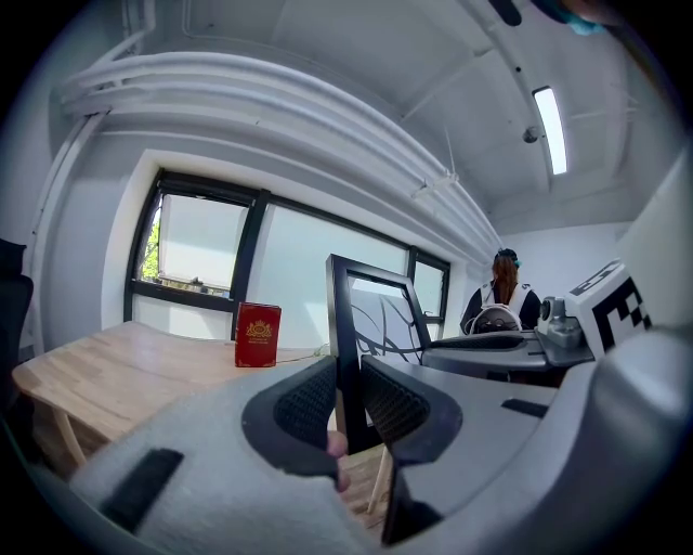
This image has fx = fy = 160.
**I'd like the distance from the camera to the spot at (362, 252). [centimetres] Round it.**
164cm

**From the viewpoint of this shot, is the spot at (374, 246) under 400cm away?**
yes

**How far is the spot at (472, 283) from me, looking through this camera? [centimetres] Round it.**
226cm

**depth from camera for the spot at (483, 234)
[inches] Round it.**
64in

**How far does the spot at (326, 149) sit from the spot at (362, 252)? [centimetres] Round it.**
99cm

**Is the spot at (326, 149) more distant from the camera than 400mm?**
yes

